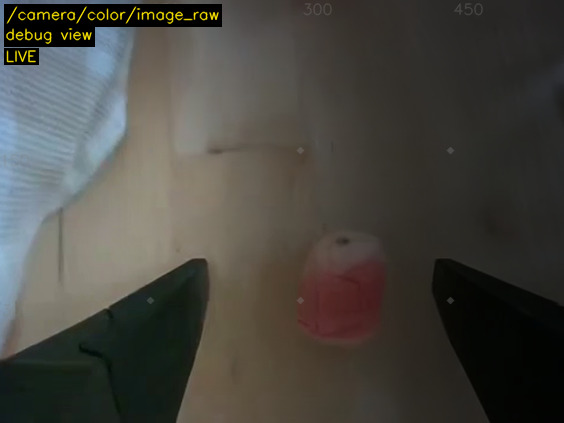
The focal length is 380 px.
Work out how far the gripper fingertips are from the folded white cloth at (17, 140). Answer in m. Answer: 0.082
